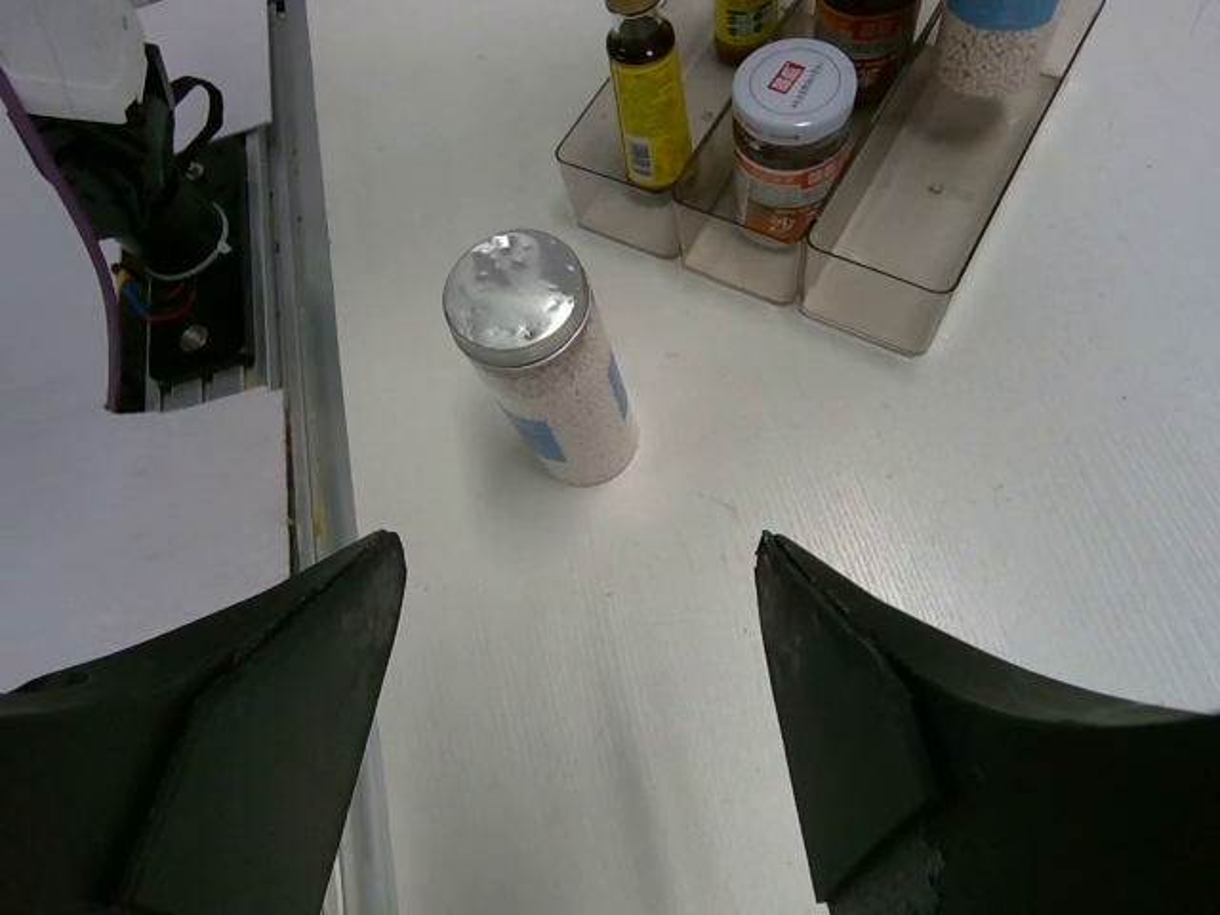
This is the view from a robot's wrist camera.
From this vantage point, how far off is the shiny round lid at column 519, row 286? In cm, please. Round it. Approximately 29 centimeters
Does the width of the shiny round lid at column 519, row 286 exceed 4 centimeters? Yes
